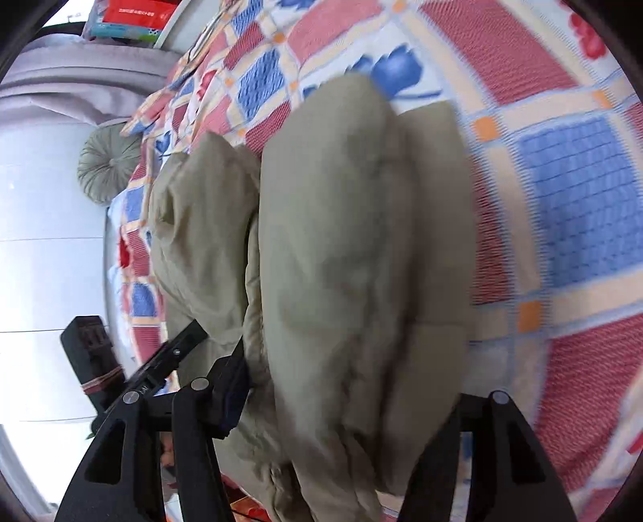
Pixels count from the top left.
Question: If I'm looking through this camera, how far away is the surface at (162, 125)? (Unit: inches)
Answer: 19.9 in.

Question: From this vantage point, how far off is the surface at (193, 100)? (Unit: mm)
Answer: 363 mm.

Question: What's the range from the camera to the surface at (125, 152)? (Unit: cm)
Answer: 69.9 cm.

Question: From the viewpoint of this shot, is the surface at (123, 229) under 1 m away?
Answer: Yes.

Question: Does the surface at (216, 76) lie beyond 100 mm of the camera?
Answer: Yes.

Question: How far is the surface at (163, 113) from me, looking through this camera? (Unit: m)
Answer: 0.493 m.

